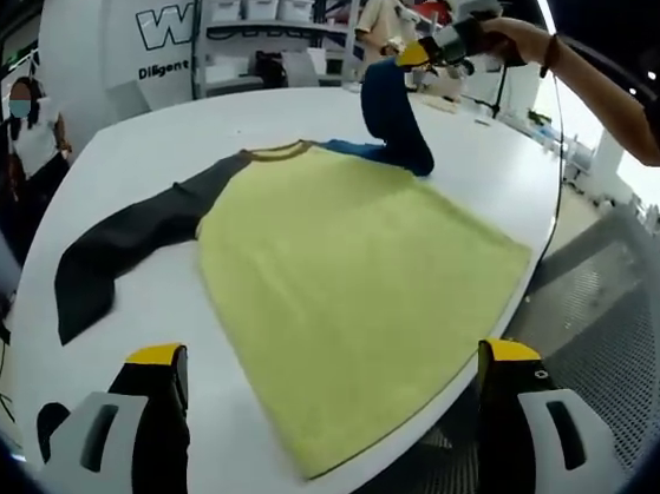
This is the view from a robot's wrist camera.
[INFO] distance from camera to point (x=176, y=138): 47.1 cm.
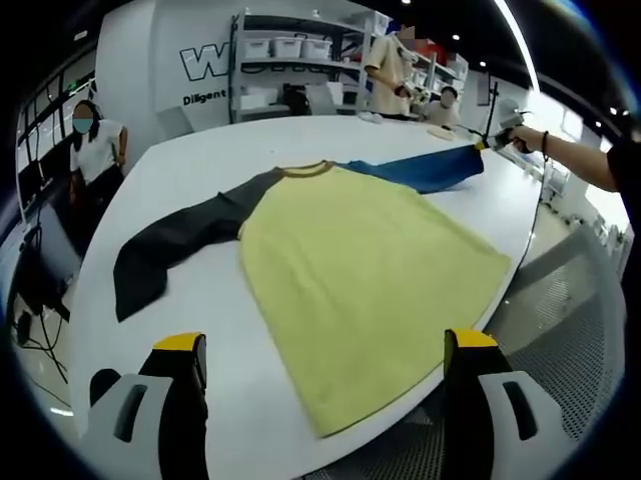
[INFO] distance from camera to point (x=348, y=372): 15.5 cm.
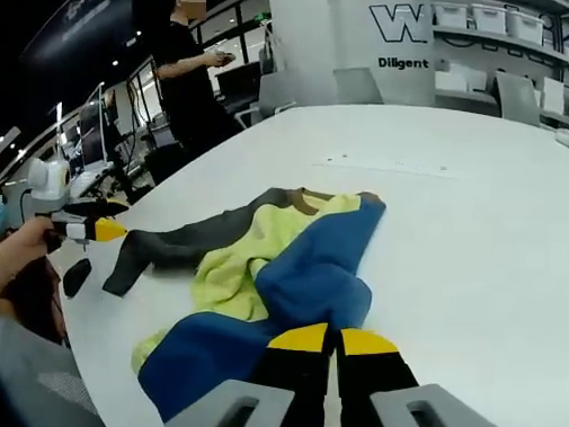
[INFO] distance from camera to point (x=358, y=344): 8.4 cm.
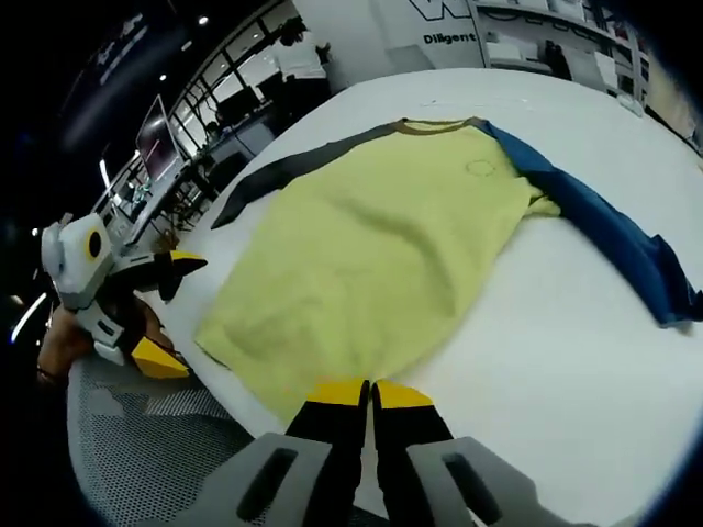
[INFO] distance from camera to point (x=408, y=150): 26.7 cm.
